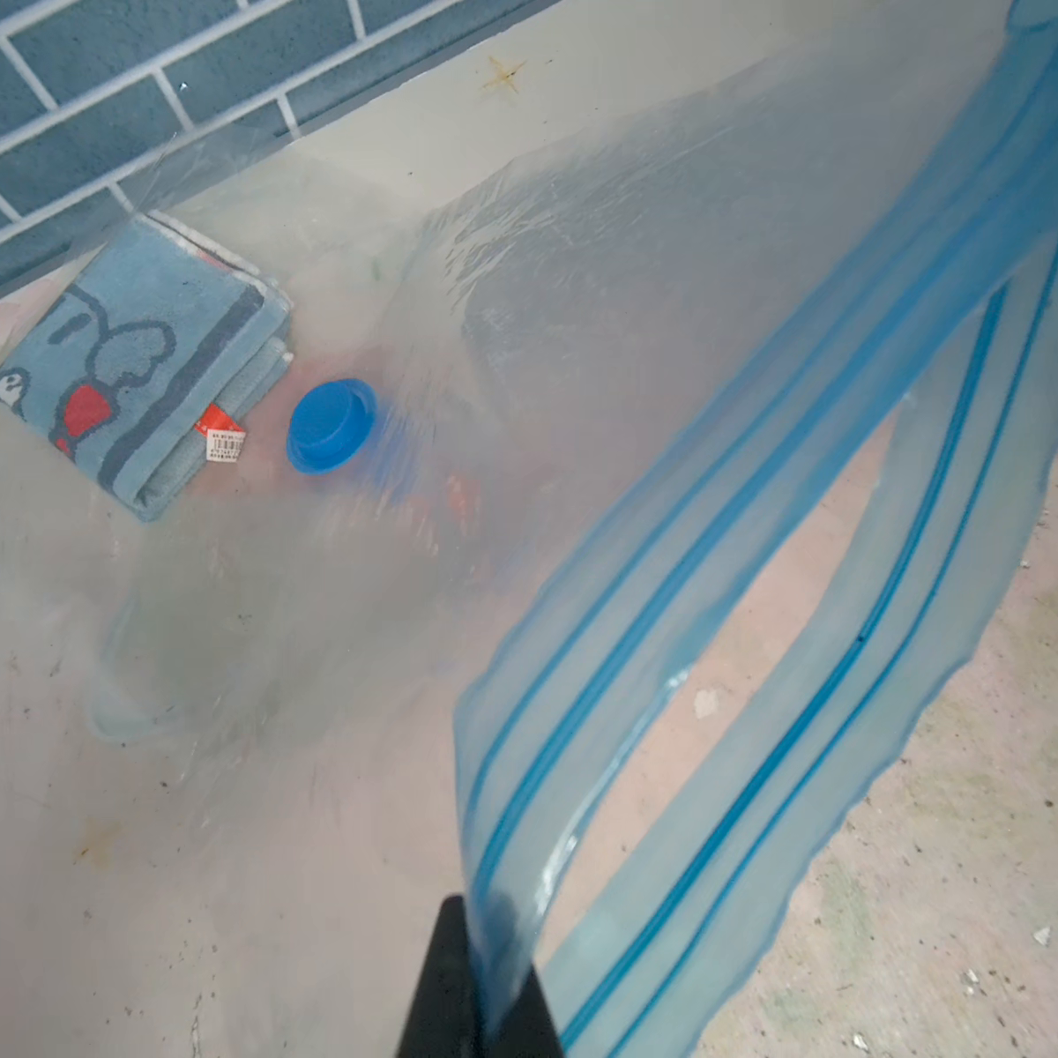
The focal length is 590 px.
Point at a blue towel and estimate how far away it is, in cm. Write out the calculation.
Pixel: (156, 339)
Opposite edges: (67, 454), (237, 258)
Size in pixels = √((237 - 67)² + (454 - 258)²) = 259 px
True size ≈ 14.6 cm
Depth = focal length · true size / size in pixels = 590 · 14.6 / 259 = 33.3 cm
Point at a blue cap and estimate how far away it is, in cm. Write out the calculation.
Pixel: (332, 416)
Opposite edges: (306, 474), (353, 379)
Size in pixels = √((353 - 306)² + (474 - 379)²) = 106 px
True size ≈ 5.3 cm
Depth = focal length · true size / size in pixels = 590 · 5.3 / 106 = 29.5 cm
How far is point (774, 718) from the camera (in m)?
0.248
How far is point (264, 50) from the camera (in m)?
0.355
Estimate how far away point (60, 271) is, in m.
0.381
